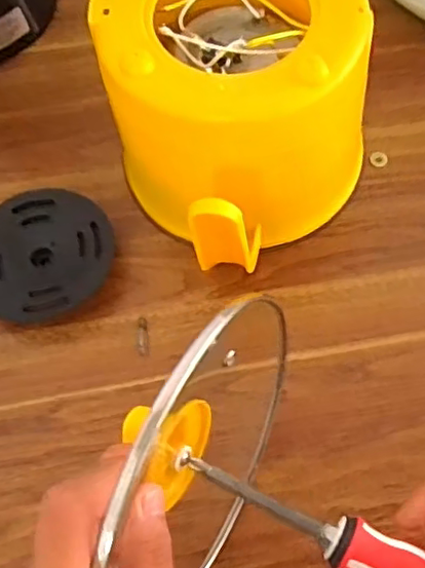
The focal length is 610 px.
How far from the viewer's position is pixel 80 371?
0.39m

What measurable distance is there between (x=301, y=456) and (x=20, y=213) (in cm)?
24.7

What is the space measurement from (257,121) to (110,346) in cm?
16.5

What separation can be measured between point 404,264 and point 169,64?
193 mm

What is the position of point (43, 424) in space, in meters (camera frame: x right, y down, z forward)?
(-0.100, 0.085, 0.372)

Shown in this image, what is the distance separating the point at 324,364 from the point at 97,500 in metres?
0.20

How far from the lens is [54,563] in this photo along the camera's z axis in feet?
0.63

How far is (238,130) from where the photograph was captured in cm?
33.5

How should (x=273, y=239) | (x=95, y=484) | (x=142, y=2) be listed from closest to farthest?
(x=95, y=484), (x=142, y=2), (x=273, y=239)

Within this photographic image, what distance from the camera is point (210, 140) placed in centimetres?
34.1

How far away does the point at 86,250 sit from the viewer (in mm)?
412

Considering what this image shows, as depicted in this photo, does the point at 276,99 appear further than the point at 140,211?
No

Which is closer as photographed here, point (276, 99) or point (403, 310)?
point (276, 99)

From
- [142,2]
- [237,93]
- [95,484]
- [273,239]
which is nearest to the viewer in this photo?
[95,484]

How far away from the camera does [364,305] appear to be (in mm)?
387

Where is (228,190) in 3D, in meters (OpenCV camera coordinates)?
(0.010, -0.054, 0.361)

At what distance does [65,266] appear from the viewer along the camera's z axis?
410 mm

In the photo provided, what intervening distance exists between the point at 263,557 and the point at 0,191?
1.022 feet

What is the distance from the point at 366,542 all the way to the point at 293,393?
0.413 ft

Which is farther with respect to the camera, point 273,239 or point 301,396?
point 273,239

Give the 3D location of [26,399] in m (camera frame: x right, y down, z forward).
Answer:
(-0.113, 0.071, 0.383)

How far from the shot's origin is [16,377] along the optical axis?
392 mm

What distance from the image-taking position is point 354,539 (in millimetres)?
248
